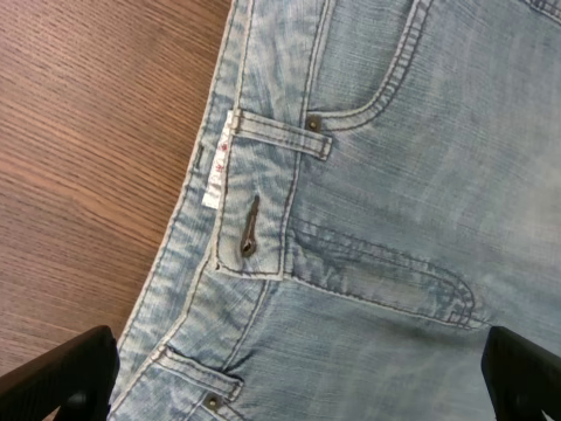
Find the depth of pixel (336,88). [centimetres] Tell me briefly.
Looks like 20.6 cm.
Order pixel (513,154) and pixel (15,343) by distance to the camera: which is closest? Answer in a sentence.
Pixel (15,343) is in front.
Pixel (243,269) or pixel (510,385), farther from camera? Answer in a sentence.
Pixel (243,269) is farther.
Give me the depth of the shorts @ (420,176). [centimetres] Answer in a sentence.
I'd estimate 22.2 cm.
